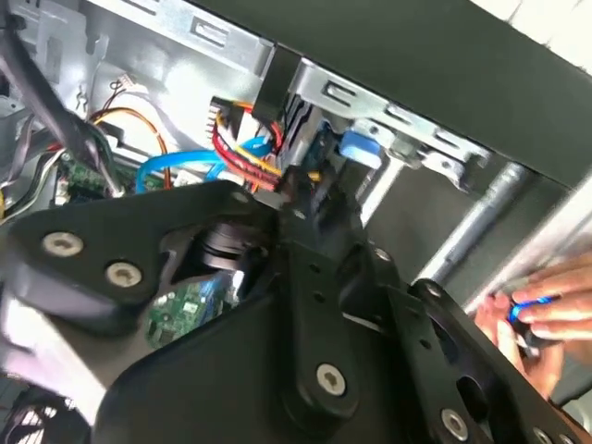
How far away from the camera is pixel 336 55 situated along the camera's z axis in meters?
0.118

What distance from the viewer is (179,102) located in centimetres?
28.9

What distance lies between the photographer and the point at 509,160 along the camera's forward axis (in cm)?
14.1

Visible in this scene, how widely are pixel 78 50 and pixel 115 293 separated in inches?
8.30

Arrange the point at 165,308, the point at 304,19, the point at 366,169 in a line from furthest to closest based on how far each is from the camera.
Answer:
the point at 165,308 > the point at 366,169 > the point at 304,19

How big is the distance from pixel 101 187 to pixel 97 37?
13.3cm

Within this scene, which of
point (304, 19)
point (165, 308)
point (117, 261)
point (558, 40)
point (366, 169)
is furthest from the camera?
point (165, 308)

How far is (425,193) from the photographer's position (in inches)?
8.81

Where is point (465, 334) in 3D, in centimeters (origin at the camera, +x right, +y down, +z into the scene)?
(4.8, 3.2, 10.1)

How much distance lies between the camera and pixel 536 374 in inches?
15.74

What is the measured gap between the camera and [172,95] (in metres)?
0.286

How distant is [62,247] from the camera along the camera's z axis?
0.066 meters

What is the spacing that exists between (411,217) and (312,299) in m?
0.168

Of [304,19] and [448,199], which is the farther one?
[448,199]

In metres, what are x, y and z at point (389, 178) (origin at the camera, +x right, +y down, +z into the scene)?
(0.042, -0.018, 0.161)

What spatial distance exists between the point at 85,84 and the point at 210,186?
0.560 ft

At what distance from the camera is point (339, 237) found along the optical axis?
0.131 meters

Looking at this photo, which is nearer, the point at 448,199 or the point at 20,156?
the point at 448,199

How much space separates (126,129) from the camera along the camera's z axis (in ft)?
0.945

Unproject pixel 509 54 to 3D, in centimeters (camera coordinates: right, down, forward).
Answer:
(7.1, -5.5, 11.9)

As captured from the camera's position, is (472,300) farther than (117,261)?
Yes

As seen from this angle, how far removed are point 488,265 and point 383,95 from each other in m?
0.093

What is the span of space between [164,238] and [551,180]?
0.146 metres
